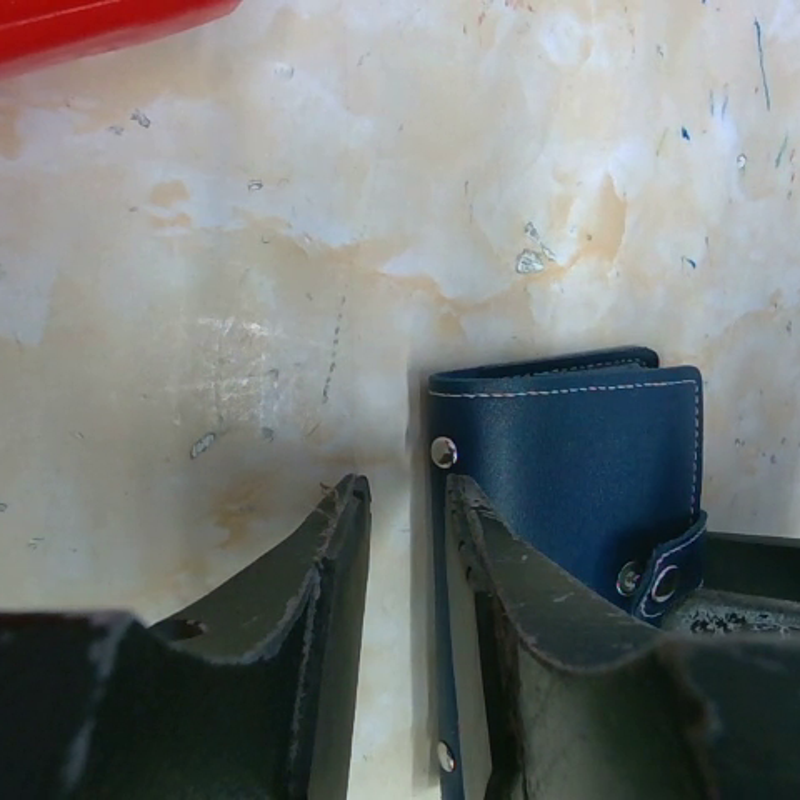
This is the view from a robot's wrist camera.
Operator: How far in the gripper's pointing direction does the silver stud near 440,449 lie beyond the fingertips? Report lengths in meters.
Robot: Depth-wise, along the approach, the silver stud near 440,449 lies in front of the fingers by 0.010 meters.
